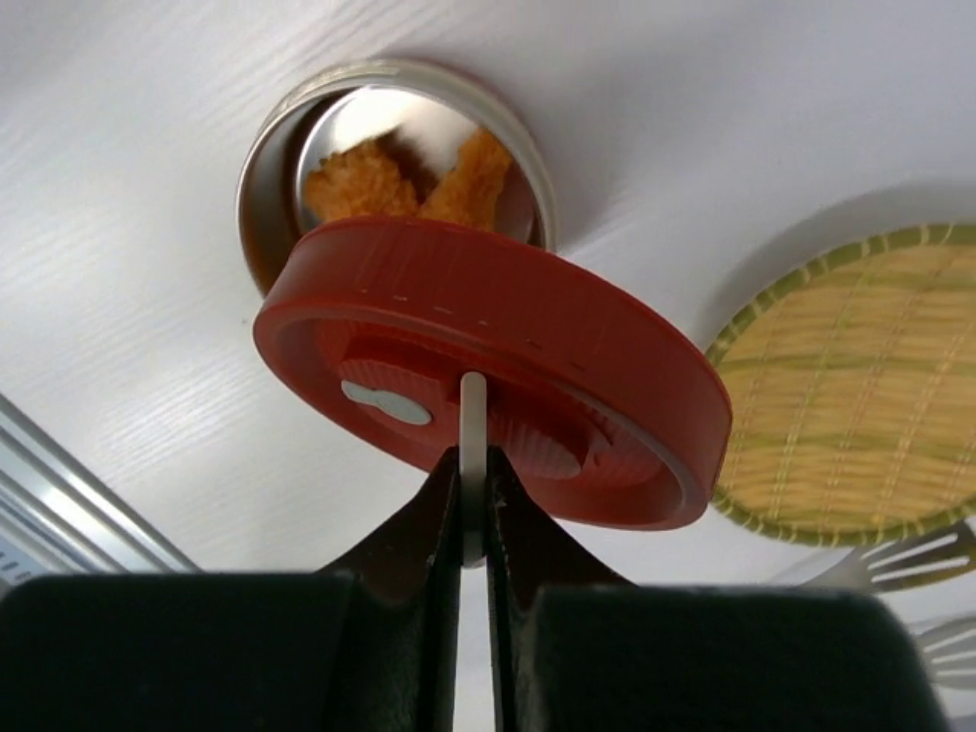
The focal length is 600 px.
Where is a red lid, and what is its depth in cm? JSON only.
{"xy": [612, 415], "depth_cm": 10.2}
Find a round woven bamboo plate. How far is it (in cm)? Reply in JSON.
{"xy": [845, 366], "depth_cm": 27.4}
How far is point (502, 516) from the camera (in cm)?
9.6
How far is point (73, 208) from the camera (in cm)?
26.4
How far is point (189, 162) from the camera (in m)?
0.249
